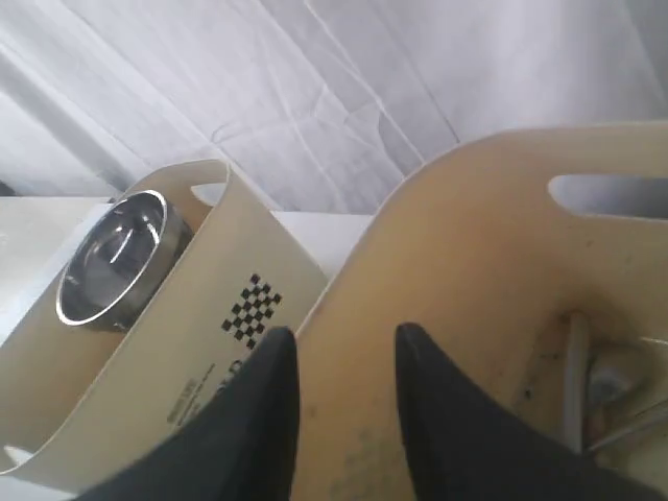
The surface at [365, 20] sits 15.0 inches from the camera.
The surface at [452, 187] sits 9.6 inches from the camera.
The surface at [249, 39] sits 18.5 inches from the camera.
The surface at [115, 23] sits 22.0 inches from the camera.
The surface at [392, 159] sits 20.5 inches from the camera.
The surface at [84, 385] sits 16.8 inches from the camera.
